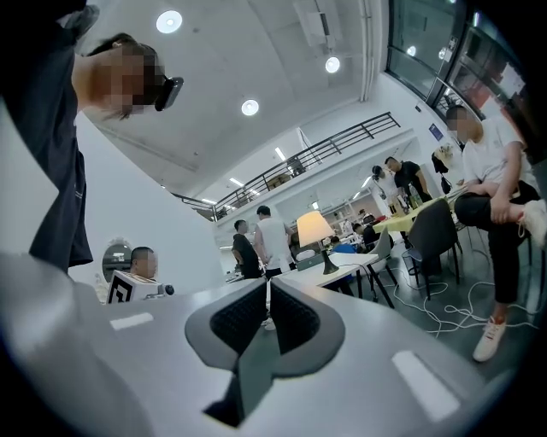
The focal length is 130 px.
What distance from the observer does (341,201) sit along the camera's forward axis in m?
3.355

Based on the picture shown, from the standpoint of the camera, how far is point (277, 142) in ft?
16.677

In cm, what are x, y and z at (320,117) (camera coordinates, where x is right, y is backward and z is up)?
(180.7, -388.9, 361.0)

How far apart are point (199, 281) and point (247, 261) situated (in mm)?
833

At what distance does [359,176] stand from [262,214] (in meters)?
4.281

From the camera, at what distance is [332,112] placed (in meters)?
3.736

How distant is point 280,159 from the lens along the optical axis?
608.9 centimetres

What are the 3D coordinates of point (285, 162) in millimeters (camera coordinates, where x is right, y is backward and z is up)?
(456, -4136, 1792)

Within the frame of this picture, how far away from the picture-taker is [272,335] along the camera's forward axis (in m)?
1.264

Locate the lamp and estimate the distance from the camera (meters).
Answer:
[314, 230], 0.659 meters

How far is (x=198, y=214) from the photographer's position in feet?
7.965

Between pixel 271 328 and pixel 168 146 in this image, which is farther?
pixel 168 146

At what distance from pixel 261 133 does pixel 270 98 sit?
4.306 ft

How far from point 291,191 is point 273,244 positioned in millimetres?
2424

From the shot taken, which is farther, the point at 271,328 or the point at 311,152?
the point at 311,152

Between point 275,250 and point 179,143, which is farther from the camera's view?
point 179,143

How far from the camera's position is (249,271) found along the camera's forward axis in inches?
69.80

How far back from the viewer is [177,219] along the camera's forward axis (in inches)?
73.69
